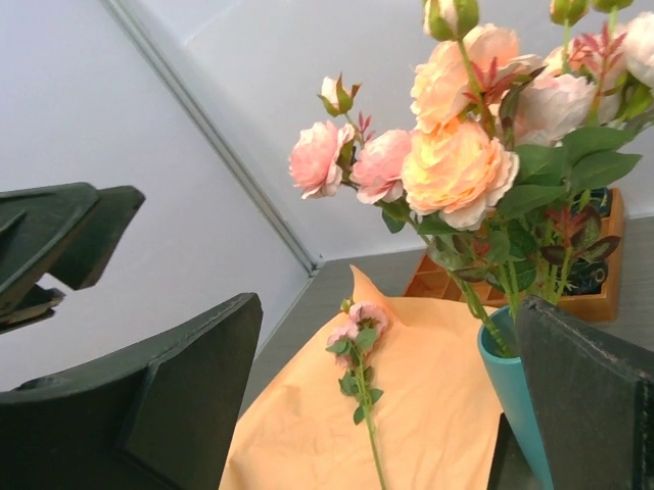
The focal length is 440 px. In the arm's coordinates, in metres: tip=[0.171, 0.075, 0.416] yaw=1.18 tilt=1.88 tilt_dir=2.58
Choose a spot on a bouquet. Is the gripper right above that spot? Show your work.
Bouquet: pixel (483, 178)
Going straight down, the gripper lands: below the picture
Gap right in the picture ≈ 0.048 m
Gap up in the picture ≈ 0.110 m
Picture right, in the arm's axes = (cos(yaw), sin(yaw)) = (cos(1.18), sin(1.18)) = (0.381, 0.925)
Picture up, in the arm's axes = (-sin(yaw), cos(yaw)) = (-0.925, 0.381)
Move = gap right · picture right + gap up · picture up = 0.048 · (0.381, 0.925) + 0.110 · (-0.925, 0.381) = (-0.083, 0.086) m
Goal = tip + move = (0.171, 0.075) + (-0.083, 0.086) = (0.088, 0.161) m
Distance to move = √((-0.083)² + 0.086²) = 0.120 m
Lined up (within 0.02 m)? 0.120 ≥ 0.02, so no
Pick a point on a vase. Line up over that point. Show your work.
Vase: pixel (505, 370)
Going straight down, the gripper lands: below the picture
Gap right in the picture ≈ 0.002 m
Gap up in the picture ≈ 0.139 m
Picture right, in the arm's axes = (cos(yaw), sin(yaw)) = (cos(1.18), sin(1.18)) = (0.381, 0.925)
Picture up, in the arm's axes = (-sin(yaw), cos(yaw)) = (-0.925, 0.381)
Move = gap right · picture right + gap up · picture up = 0.002 · (0.381, 0.925) + 0.139 · (-0.925, 0.381) = (-0.128, 0.055) m
Goal = tip + move = (0.171, 0.075) + (-0.128, 0.055) = (0.043, 0.130) m
Distance to move = √((-0.128)² + 0.055²) = 0.139 m
Lined up to begin with (within 0.02 m)? 0.139 ≥ 0.02, so no
